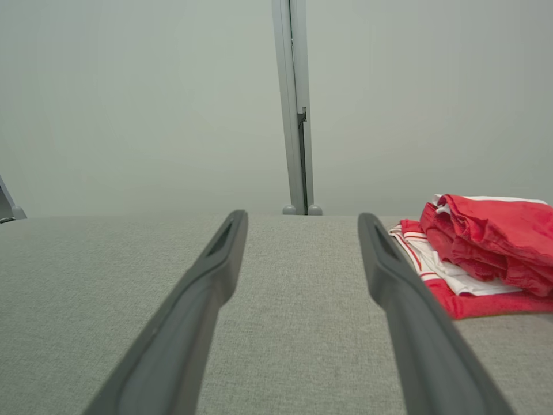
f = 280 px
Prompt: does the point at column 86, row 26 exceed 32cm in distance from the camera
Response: Yes

